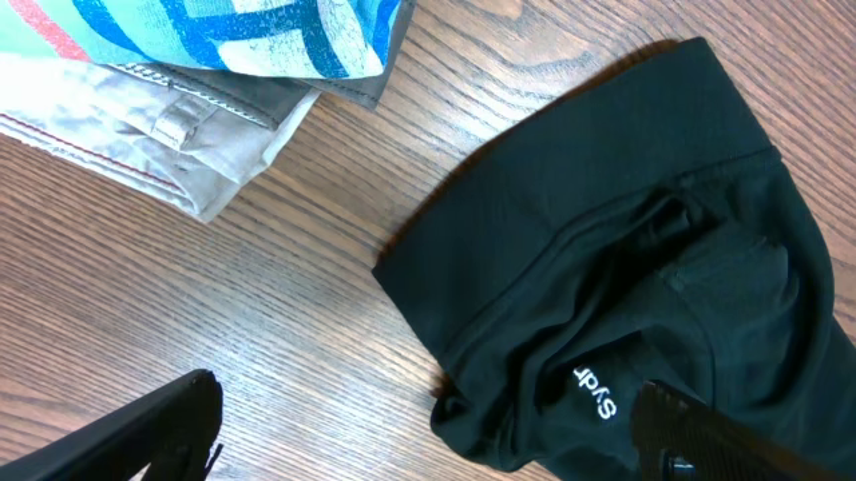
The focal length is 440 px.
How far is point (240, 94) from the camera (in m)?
0.146
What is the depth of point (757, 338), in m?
0.201
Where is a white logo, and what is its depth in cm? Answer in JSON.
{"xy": [607, 408], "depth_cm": 20.2}
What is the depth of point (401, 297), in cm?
21.3
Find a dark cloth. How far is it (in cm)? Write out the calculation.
Location: (610, 265)
Endpoints: (451, 380), (821, 239)
Apparent size = √((821 − 451)² + (380 − 239)²) = 396 px
Real size ≈ 18.5 cm
Depth = focal length × real size / apparent size = 440 × 18.5 / 396 = 20.6 cm
